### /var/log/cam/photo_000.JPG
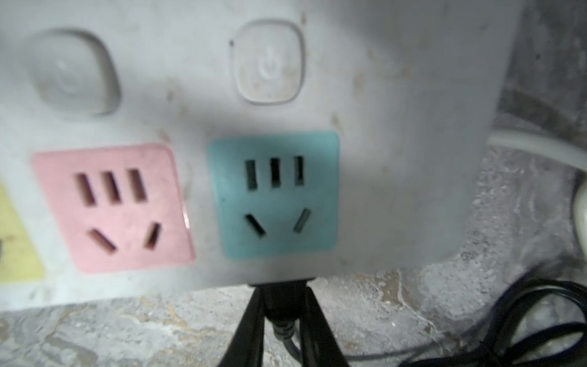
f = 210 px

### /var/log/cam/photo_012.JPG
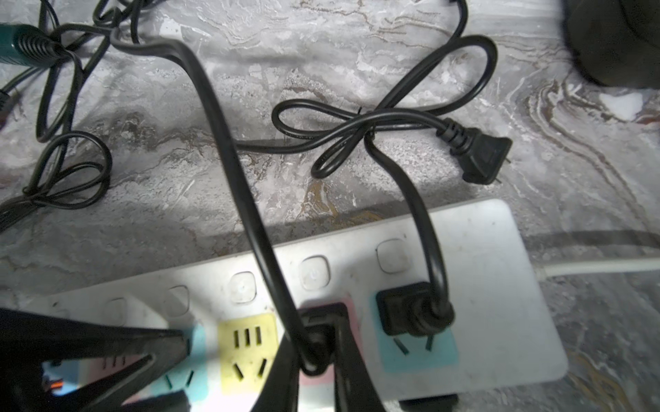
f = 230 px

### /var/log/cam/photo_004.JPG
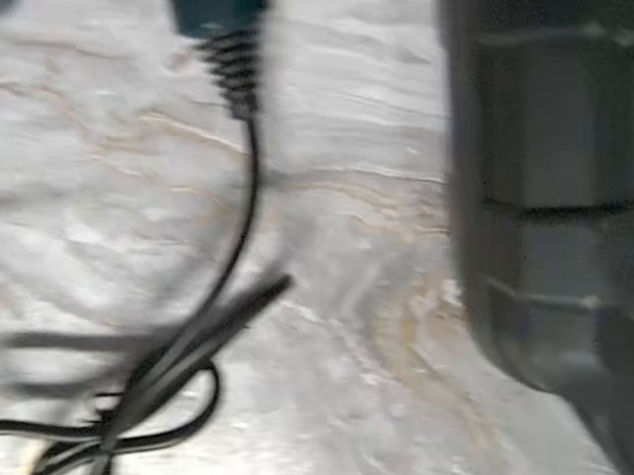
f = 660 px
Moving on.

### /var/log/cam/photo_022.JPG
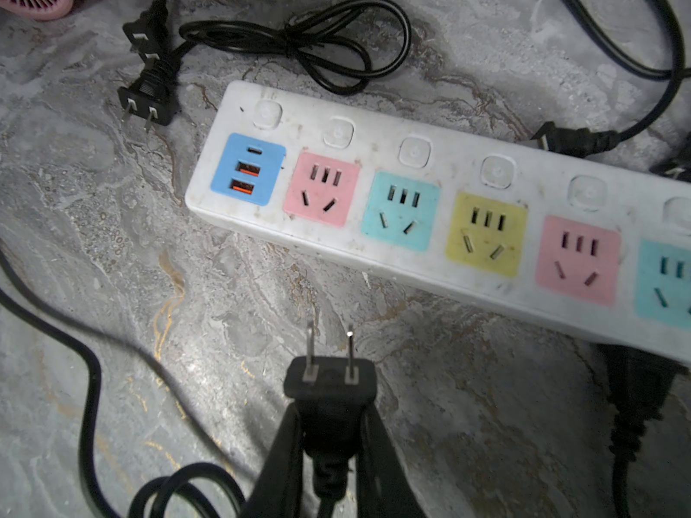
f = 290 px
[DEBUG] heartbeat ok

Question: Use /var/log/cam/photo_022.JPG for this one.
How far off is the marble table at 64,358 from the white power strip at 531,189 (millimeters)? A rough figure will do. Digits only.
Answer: 276

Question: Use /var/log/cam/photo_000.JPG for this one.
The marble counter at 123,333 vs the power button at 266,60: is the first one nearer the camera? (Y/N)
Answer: N.

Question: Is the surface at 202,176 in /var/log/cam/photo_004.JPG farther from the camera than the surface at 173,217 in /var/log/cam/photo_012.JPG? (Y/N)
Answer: Y.

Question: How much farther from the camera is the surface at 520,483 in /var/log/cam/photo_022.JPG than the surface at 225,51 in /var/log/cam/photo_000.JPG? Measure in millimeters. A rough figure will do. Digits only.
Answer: 103

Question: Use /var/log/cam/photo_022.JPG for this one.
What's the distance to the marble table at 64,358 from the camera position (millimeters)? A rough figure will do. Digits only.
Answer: 166

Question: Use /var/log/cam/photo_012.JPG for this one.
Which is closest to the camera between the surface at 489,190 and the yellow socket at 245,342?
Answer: yellow socket at 245,342

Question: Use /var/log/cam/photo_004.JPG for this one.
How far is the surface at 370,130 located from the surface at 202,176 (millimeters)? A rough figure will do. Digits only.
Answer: 60

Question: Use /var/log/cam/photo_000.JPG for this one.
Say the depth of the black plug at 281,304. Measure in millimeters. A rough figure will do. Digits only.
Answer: 79

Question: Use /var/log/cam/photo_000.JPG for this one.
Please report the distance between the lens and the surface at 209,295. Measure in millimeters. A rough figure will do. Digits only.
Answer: 103

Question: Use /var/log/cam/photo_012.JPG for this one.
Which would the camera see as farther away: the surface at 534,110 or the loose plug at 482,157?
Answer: surface at 534,110

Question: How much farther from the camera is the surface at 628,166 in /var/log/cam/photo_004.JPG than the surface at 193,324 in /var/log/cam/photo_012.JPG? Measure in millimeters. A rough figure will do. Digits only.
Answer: 37

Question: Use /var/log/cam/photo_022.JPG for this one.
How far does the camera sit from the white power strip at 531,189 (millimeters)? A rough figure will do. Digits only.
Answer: 149

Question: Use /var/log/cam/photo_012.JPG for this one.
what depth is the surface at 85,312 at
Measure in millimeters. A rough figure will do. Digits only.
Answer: 140

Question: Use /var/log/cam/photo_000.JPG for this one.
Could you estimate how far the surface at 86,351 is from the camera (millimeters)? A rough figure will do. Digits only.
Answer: 104

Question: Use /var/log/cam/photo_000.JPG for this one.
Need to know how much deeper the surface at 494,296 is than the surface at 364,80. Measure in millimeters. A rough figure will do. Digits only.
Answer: 73

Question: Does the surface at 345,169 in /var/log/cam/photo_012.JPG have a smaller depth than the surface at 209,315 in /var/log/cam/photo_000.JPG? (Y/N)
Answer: N.

